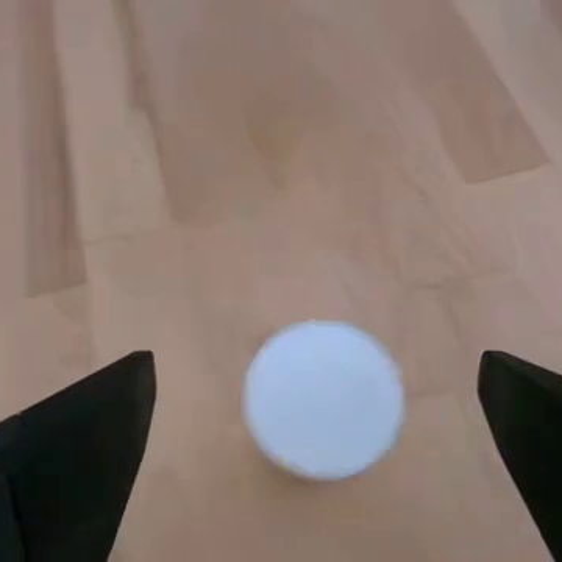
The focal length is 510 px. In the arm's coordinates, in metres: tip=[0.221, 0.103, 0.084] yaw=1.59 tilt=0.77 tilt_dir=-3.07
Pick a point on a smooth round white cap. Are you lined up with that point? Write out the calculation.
Smooth round white cap: at (322, 383)
Going straight down, the gripper lands at: (312, 399)
Gap right in the image ≈ 0.003 m
Gap up in the image ≈ 0.005 m
Image right, in the arm's axes = (cos(yaw), sin(yaw)) = (cos(1.59), sin(1.59)) = (-0.019, 1.000)
Image up, in the arm's axes = (-sin(yaw), cos(yaw)) = (-1.000, -0.019)
Move = gap right × image right + gap up × image up = 0.003 × (-0.019, 1.000) + 0.005 × (-1.000, -0.019) = (-0.005, 0.003) m
New position = tip + move = (0.221, 0.103) + (-0.005, 0.003) = (0.216, 0.106) m
Distance to move = √((-0.005)² + 0.003²) = 0.006 m
Lined up (within 0.02 m)? 0.006 < 0.02, so yes
